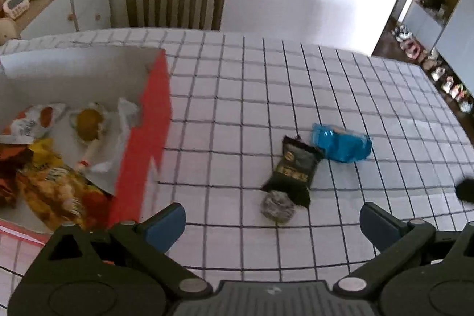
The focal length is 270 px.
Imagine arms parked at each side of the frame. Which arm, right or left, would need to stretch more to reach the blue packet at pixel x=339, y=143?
left
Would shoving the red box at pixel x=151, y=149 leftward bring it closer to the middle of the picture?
no
